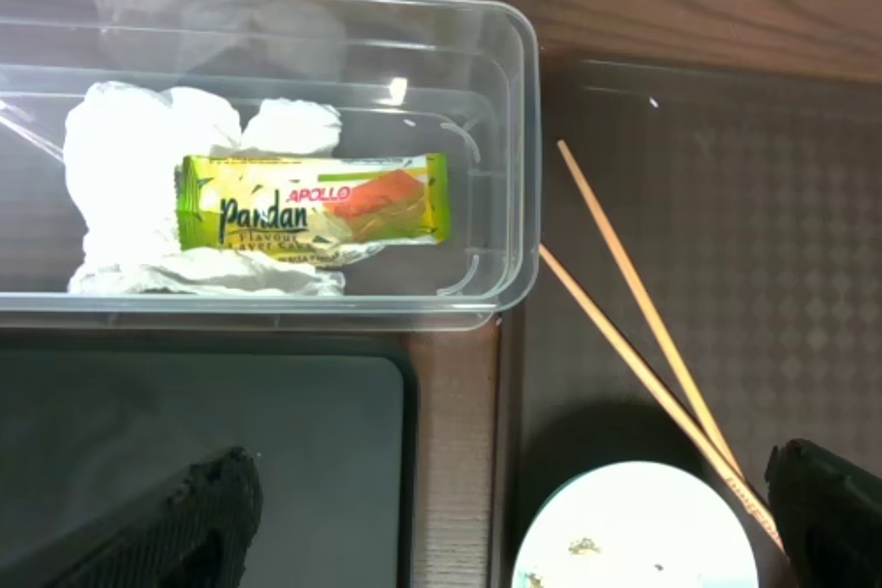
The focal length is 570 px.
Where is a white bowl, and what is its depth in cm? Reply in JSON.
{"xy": [636, 527], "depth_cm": 30.4}
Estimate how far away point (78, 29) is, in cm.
26.9
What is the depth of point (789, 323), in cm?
34.5
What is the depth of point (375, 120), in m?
0.33
